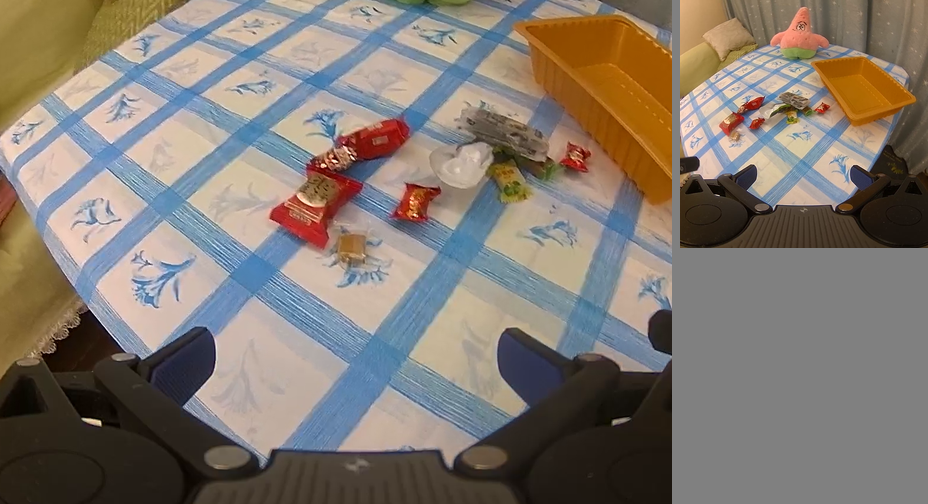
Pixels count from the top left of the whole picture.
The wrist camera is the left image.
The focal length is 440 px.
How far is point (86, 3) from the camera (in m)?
1.023
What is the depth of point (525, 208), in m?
0.363
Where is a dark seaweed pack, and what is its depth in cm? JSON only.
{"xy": [505, 133], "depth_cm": 36.5}
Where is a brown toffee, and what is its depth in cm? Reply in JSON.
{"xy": [351, 245], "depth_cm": 33.1}
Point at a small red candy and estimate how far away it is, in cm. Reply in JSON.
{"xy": [413, 202], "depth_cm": 34.5}
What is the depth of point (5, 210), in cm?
78.8
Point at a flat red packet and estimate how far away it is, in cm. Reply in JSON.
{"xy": [315, 202], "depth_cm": 33.6}
